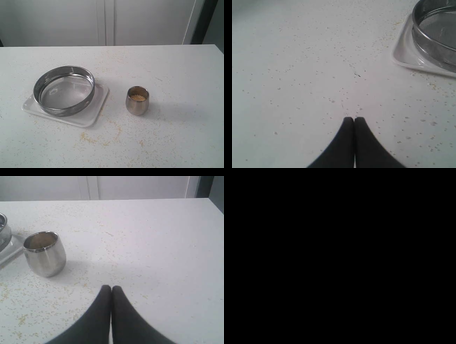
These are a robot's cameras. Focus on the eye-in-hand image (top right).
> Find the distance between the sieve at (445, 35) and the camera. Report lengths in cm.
About 35.3 cm
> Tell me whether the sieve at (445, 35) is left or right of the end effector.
Right
